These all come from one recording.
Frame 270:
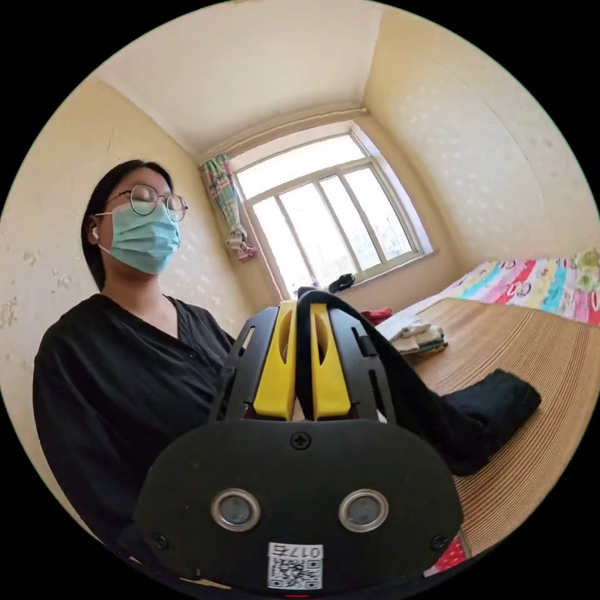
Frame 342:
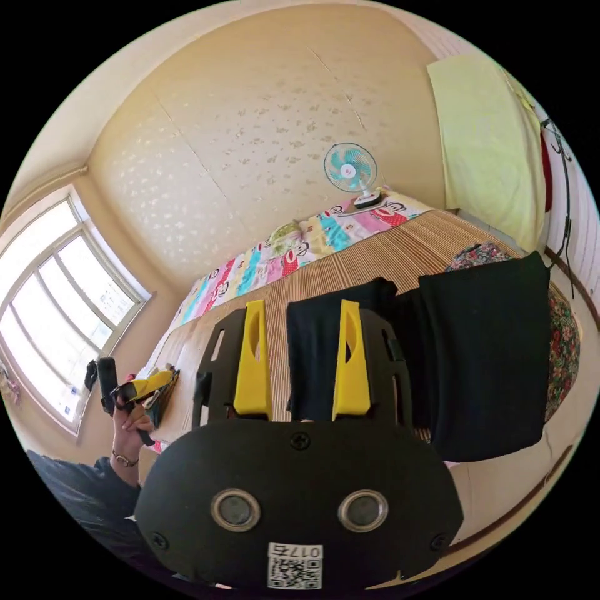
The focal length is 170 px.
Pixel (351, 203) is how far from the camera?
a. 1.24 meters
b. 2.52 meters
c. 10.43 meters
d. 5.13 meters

a.

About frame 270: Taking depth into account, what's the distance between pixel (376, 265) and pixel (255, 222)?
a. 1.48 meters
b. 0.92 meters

a.

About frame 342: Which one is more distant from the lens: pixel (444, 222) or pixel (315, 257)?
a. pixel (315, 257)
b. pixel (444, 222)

a.

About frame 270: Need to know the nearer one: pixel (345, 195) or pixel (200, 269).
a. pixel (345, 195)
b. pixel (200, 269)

b.

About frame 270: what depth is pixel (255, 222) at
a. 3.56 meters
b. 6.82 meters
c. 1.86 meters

c.

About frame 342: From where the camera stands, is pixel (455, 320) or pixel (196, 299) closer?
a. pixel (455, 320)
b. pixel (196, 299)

a.

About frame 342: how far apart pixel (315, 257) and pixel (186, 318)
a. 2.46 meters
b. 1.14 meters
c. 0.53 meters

b.

